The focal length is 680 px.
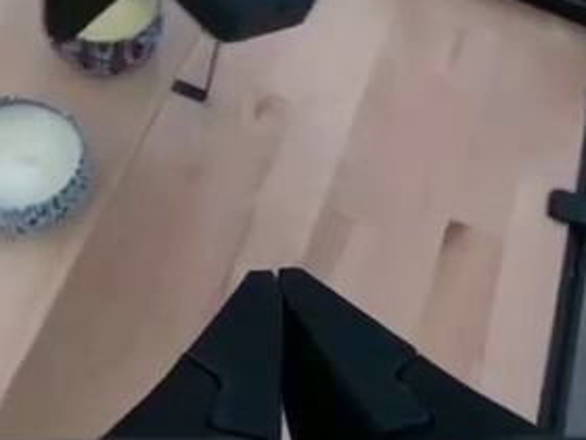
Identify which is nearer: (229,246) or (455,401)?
(455,401)

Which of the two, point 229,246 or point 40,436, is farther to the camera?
point 229,246

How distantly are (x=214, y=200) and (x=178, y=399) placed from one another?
1.456ft

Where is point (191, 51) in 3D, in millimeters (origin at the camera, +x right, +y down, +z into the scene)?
(-58, -95, 374)

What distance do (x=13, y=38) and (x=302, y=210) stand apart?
0.251 meters

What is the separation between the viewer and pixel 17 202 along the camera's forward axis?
0.281 metres

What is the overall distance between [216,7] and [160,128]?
0.315 meters

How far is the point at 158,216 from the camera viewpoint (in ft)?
1.604

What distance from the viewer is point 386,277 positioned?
1.690ft

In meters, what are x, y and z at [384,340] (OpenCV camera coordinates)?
(0.010, 0.014, 0.081)

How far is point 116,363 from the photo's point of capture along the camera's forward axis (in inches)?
17.32

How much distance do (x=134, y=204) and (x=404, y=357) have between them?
432mm

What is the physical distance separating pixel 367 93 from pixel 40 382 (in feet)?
1.133

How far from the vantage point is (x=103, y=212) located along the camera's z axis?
32.4 cm

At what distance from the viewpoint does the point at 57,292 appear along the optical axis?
0.988 feet

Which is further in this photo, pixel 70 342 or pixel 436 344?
pixel 436 344

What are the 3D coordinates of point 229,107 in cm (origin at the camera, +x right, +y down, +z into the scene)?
(-5.2, -9.1, 54.2)

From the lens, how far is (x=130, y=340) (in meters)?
0.448

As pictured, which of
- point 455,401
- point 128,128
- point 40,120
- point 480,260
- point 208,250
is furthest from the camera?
point 480,260

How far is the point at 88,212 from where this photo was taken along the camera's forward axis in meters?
0.320

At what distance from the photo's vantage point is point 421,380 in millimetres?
71

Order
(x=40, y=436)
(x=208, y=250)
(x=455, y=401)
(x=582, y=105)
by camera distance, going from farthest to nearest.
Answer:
(x=582, y=105) → (x=208, y=250) → (x=40, y=436) → (x=455, y=401)
